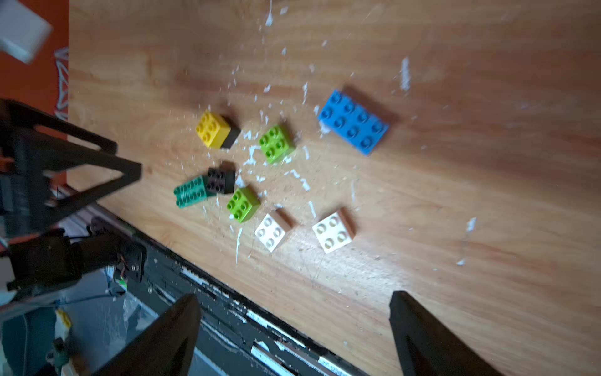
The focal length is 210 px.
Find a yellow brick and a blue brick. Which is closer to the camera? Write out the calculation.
Yellow brick: at (213, 129), depth ≈ 25.8 cm
Blue brick: at (357, 126), depth ≈ 20.2 cm
Depths: 20.2 < 25.8
Closer: blue brick
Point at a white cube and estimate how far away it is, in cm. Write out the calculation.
Position in the image: (274, 227)
Endpoints: (261, 242), (282, 218)
Apparent span = √((282 - 261)² + (242 - 218)²) = 32 px
Real span ≈ 3.8 cm
Depth = focal length × real span / apparent span = 210 × 3.8 / 32 = 24.9 cm
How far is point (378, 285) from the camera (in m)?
0.222
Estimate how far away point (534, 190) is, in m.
0.166
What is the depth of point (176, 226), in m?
0.361
